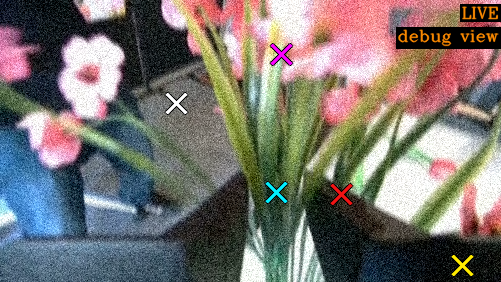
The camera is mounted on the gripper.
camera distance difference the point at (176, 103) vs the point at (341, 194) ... 217cm.
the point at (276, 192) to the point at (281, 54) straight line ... 5cm.
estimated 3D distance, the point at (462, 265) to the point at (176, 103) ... 234cm.
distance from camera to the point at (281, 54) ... 8cm.
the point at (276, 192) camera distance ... 9cm.
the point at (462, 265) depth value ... 3cm.
